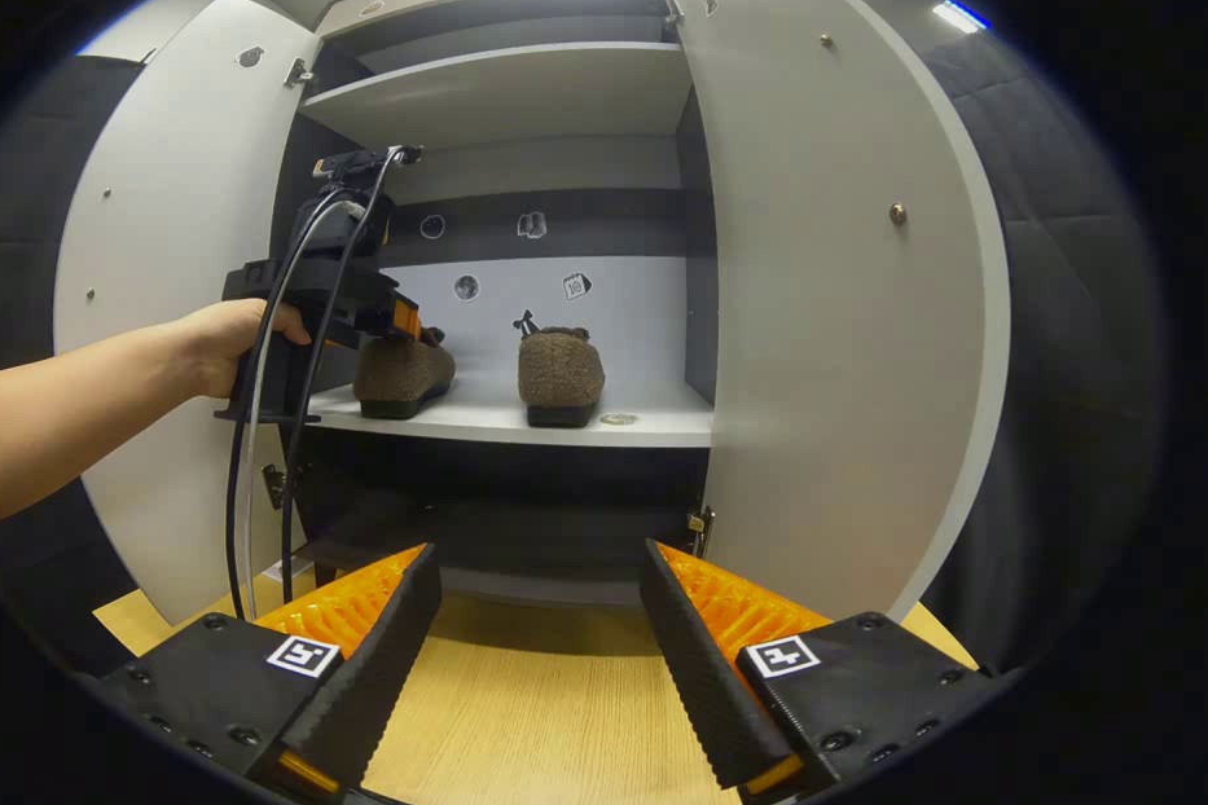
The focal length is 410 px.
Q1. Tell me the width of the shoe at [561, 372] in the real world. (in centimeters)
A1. 7.6 cm

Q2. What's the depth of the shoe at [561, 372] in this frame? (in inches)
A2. 13.9 in

